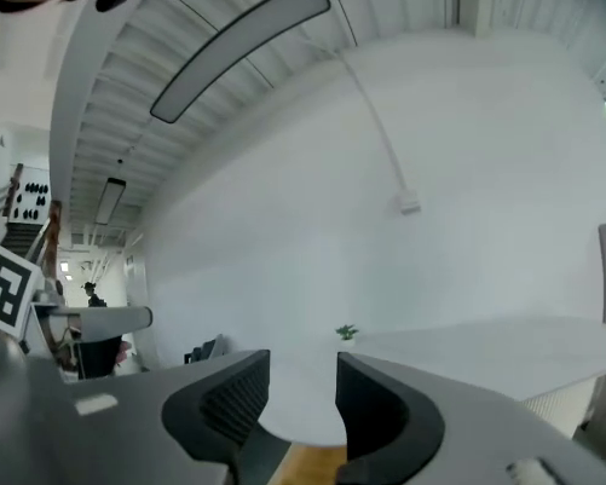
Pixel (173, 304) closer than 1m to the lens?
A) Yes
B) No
B

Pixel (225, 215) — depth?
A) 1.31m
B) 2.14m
A

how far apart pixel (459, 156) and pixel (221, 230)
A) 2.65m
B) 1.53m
B

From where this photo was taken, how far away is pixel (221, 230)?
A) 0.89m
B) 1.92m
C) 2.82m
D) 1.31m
D

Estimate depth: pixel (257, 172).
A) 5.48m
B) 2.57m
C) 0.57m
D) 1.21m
D

